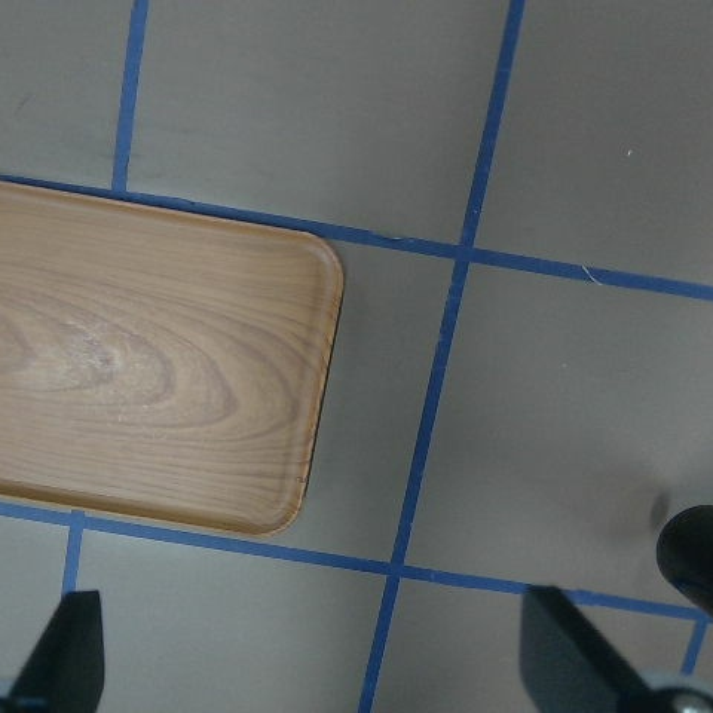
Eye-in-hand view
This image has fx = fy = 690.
Say how the jaws should travel, in their own frame, to arrive at the tray at pixel x=95, y=352. -> 12.5 centimeters to the left; 2.7 centimeters up; 33.6 centimeters forward.
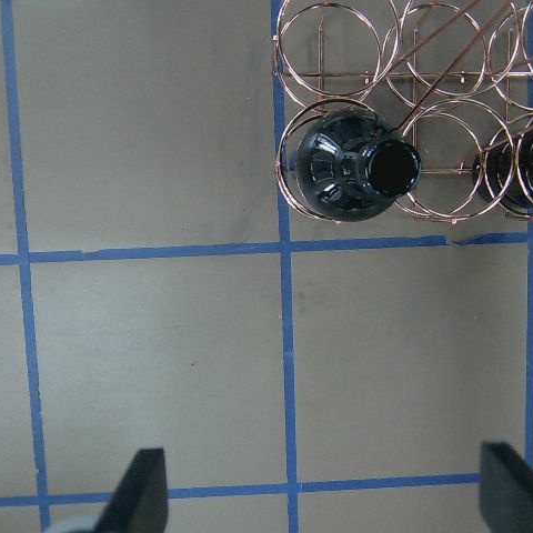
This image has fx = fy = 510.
Say how the jaws should travel, in their own frame, to arrive at the bottle at pixel x=356, y=166. -> 2.4 centimeters to the right; 9.8 centimeters up; 9.4 centimeters forward.
